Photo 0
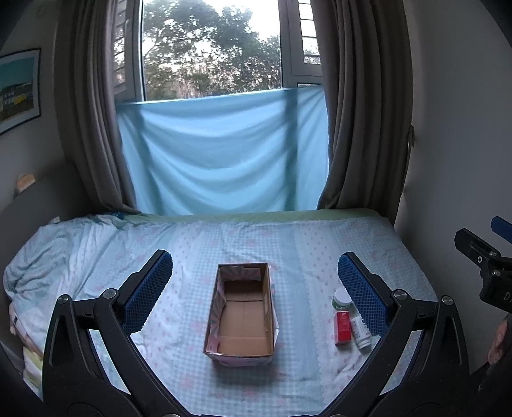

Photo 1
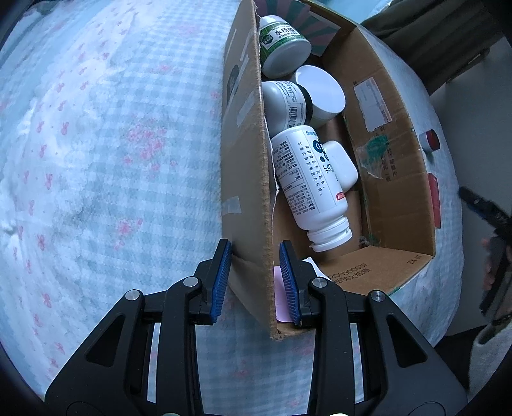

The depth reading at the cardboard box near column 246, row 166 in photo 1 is 10.4 cm.
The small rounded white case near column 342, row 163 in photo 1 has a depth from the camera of 17.3 cm.
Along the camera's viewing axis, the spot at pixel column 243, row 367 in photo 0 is 40.7 cm out.
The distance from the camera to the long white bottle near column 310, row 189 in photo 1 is 14.3 cm.
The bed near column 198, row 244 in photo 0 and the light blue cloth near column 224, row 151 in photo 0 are 53.5 cm apart.
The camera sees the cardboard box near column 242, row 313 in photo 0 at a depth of 57.6 cm.
